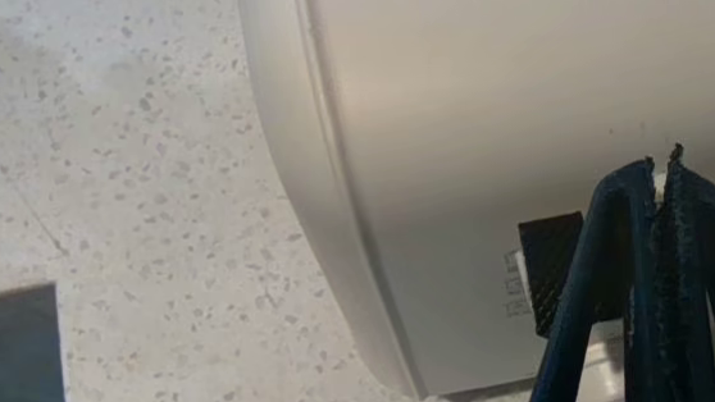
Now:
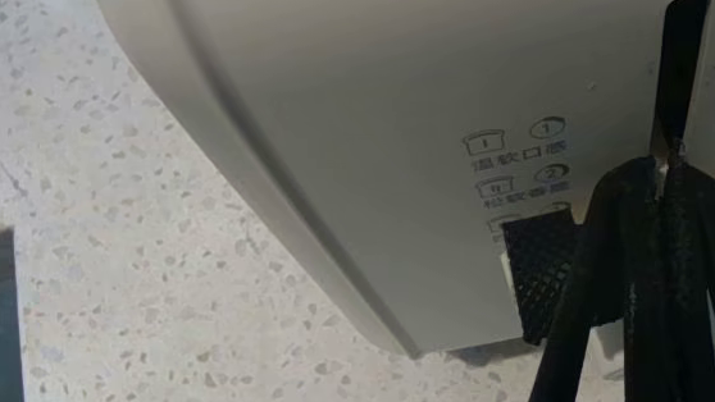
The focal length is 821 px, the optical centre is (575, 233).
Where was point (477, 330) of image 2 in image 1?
[475, 378]
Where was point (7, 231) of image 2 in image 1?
[49, 285]
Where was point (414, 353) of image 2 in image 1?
[422, 396]
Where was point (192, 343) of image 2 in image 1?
[219, 385]
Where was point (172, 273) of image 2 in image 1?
[200, 324]
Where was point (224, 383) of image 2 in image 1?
out of view
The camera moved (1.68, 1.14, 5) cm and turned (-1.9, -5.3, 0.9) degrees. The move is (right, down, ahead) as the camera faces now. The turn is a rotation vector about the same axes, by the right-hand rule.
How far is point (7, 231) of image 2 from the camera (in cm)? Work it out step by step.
Match in image 1: (49, 285)
Lens distortion: too large to triangulate
Estimated depth ≈ 24.0 cm
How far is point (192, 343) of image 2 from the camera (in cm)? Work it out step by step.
Match in image 1: (219, 385)
Lens distortion: small
With the camera's turn undone = (219, 385) rotated by (1.9, 5.3, -0.9) degrees = (310, 357)
Shift in x = 310 - 192 = 118 px
Pixels from centre = 310 - 575 = -265 px
Depth = (focal length · move right - pixels from centre · move ahead) / shift = (821 · 1.68 - (-265) · 5) / 118 = (1379.28 - (-1325)) / 118 = 2704.28 / 118 = 22.9 cm
